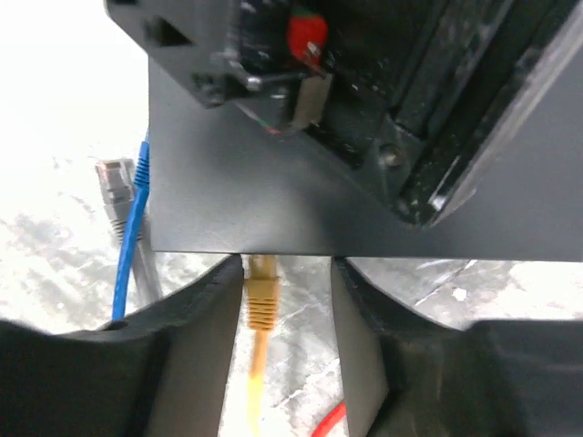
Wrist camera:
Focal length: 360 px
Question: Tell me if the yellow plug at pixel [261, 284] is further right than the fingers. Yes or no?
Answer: no

